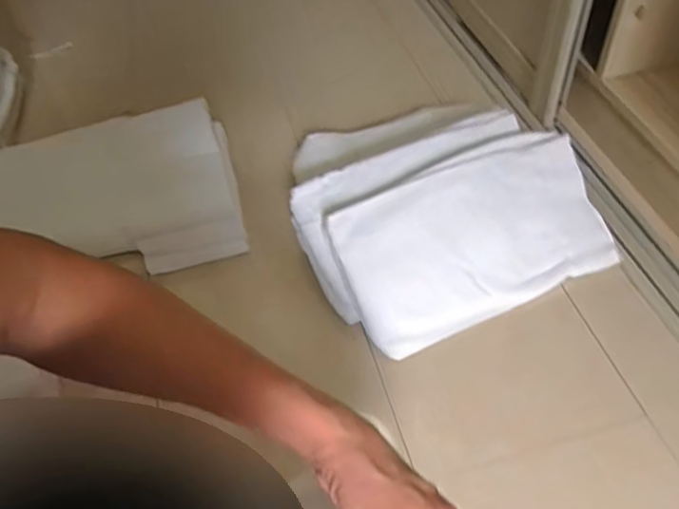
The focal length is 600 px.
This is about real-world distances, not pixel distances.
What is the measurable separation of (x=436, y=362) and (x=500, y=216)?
20.5cm

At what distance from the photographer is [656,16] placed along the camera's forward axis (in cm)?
82.3

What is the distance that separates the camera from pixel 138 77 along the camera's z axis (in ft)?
4.400

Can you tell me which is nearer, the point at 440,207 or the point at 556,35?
the point at 440,207

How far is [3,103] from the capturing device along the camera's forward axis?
1050 mm

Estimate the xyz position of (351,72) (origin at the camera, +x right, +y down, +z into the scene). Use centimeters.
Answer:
(2.7, -41.8, 137.0)

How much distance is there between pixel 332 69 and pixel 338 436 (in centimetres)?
113.2

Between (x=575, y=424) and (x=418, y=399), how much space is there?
0.563 feet

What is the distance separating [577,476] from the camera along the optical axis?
0.616 metres

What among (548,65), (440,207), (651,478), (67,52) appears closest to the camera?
(651,478)

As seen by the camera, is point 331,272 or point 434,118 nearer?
point 331,272

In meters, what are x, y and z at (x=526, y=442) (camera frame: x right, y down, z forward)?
(0.201, 0.202, 0.641)

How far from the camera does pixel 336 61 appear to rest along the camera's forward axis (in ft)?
4.446

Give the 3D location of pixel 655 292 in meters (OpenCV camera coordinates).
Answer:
(0.398, 0.048, 0.750)

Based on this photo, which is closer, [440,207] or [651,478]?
[651,478]

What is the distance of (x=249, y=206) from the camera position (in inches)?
37.65

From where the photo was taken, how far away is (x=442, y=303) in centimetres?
72.6

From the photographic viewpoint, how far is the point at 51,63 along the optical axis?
1.288 meters

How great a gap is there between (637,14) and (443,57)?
548 millimetres

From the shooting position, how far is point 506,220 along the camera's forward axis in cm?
76.0

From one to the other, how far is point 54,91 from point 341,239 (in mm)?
986

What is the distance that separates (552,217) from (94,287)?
59.7 cm

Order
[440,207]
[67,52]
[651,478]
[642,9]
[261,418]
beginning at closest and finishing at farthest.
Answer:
1. [261,418]
2. [651,478]
3. [440,207]
4. [642,9]
5. [67,52]
